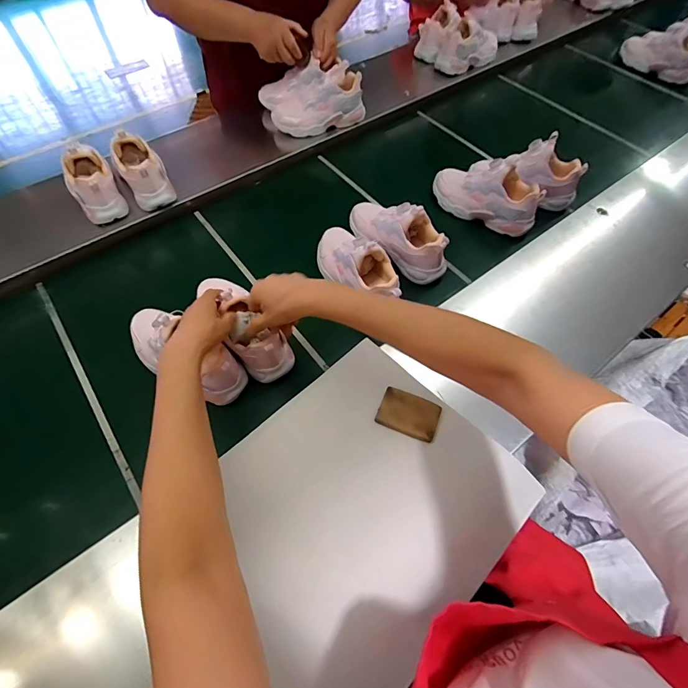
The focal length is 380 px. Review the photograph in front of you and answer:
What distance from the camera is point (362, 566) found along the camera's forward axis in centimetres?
40.7

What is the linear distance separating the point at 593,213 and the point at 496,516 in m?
0.638

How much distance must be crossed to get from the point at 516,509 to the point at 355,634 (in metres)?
0.218

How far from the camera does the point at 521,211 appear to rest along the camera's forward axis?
70.8 centimetres

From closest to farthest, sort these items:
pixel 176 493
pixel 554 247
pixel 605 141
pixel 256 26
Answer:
1. pixel 176 493
2. pixel 554 247
3. pixel 256 26
4. pixel 605 141

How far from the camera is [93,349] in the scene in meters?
0.814

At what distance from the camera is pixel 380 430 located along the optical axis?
0.472m

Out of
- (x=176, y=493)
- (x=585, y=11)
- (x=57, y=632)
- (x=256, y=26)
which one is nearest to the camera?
(x=176, y=493)

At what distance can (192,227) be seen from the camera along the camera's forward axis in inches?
34.23

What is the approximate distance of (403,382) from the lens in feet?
1.636

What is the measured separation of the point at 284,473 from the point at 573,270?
2.061ft

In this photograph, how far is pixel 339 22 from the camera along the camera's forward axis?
87.0cm

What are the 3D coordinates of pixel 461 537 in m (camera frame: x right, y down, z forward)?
(0.130, 0.215, 0.423)

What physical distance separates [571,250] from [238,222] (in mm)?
958

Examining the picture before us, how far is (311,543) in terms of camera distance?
0.413m

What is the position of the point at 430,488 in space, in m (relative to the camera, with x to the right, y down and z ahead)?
(0.101, 0.167, 0.444)

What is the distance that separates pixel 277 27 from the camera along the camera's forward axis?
0.768 m

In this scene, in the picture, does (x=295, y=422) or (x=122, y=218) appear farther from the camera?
(x=122, y=218)

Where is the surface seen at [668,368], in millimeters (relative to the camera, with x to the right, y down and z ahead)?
(599, 45, 706)

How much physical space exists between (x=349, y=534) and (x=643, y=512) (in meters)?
0.280

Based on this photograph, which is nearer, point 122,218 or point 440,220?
point 122,218

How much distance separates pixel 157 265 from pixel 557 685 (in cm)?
92.0
